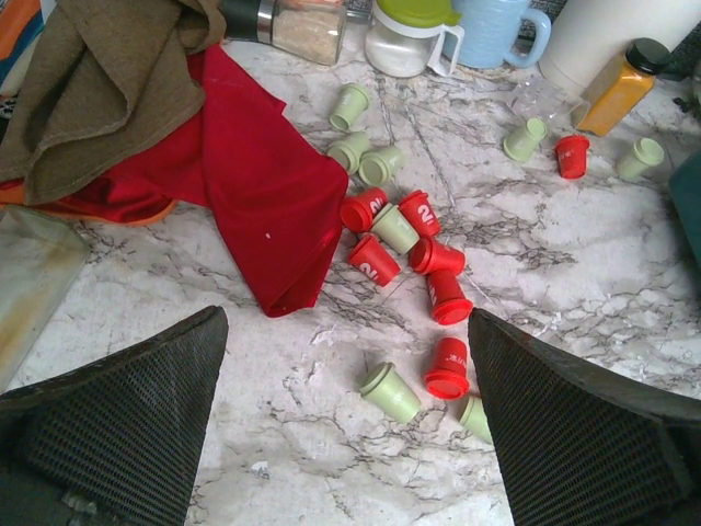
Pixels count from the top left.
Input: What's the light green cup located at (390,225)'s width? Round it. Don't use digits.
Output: Three centimetres.
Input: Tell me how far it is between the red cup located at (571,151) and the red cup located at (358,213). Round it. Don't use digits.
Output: Twenty-seven centimetres.
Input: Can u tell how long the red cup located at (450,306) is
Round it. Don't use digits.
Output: Five centimetres.
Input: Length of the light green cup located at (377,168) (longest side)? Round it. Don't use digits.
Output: Five centimetres.
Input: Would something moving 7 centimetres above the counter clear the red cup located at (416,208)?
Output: Yes.
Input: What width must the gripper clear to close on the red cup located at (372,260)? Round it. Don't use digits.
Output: Three centimetres.
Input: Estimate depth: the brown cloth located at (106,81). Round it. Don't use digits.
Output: Thirty-eight centimetres.
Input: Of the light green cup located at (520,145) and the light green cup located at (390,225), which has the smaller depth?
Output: The light green cup located at (390,225).
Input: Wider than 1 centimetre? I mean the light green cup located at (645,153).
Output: Yes.
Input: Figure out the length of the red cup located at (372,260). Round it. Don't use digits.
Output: Four centimetres.
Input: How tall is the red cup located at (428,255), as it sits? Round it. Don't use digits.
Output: Three centimetres.
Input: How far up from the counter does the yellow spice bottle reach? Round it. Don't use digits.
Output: Ten centimetres.
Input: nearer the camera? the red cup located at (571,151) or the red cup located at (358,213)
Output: The red cup located at (358,213).
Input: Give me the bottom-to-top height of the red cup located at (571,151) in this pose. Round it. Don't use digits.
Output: Three centimetres.
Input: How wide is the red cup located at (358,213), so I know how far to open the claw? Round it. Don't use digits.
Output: Three centimetres.
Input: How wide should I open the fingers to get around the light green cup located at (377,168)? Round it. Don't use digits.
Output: Three centimetres.
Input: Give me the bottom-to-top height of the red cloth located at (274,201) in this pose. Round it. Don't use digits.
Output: Four centimetres.
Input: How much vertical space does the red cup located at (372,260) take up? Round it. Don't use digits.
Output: Three centimetres.
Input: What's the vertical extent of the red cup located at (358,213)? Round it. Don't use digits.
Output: Three centimetres.
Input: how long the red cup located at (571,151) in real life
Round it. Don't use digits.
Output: Five centimetres.
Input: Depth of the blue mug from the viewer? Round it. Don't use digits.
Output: Forty-nine centimetres.
